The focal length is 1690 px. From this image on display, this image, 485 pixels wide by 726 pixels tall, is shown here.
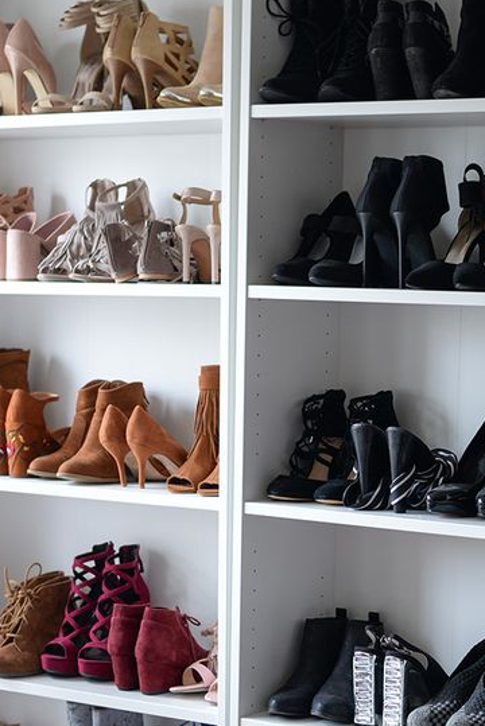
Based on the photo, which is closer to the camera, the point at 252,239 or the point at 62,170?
the point at 252,239

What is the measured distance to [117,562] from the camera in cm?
364

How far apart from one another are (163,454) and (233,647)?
47 cm

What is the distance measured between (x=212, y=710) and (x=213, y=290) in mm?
823

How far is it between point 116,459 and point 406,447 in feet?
2.22

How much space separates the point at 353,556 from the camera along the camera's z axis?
3.44 m

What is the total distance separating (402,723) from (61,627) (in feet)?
2.95

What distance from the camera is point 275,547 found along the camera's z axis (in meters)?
3.31

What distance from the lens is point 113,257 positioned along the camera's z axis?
11.3 feet

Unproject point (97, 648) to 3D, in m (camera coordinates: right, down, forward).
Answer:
(-0.30, 0.60, 3.56)

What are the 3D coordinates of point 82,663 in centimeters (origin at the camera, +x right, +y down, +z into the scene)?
(-34, 63, 356)

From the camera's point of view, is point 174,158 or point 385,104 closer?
point 385,104

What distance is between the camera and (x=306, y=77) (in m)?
3.23

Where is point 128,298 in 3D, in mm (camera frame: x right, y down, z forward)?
(-250, -142, 3759)

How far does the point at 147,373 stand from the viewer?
373 cm

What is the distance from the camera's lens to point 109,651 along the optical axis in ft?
11.5

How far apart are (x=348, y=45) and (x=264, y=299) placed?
506 millimetres

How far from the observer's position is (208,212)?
3613 millimetres

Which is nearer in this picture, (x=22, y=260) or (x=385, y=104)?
(x=385, y=104)

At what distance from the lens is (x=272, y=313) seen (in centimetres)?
327

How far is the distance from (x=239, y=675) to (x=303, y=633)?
19cm
